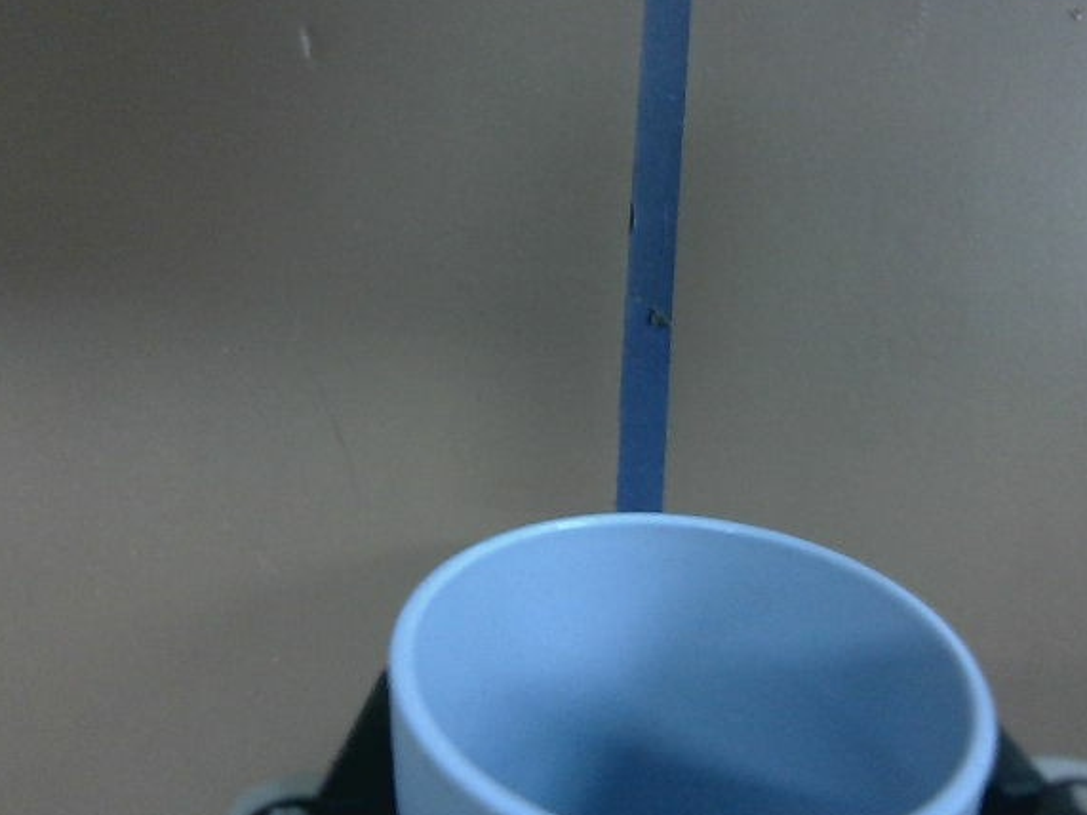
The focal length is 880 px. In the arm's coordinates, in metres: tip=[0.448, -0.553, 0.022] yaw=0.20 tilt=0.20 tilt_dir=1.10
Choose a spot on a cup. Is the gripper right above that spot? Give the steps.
Cup: pixel (606, 671)
Where the gripper would land: (656, 692)
Error right in the picture ≈ -0.010 m
Error up in the picture ≈ 0.007 m
Picture right, in the arm's axes = (cos(yaw), sin(yaw)) = (cos(0.20), sin(0.20)) = (0.980, 0.199)
Picture up, in the arm's axes = (-sin(yaw), cos(yaw)) = (-0.199, 0.980)
Move = error right * picture right + error up * picture up = -0.010 * (0.980, 0.199) + 0.007 * (-0.199, 0.980) = (-0.011, 0.005) m
Target = tip + move = (0.448, -0.553) + (-0.011, 0.005) = (0.437, -0.548) m
Distance to move = sqrt((-0.011)^2 + 0.005^2) = 0.012 m
Lined up (within 0.02 m)? 0.012 < 0.02, so yes
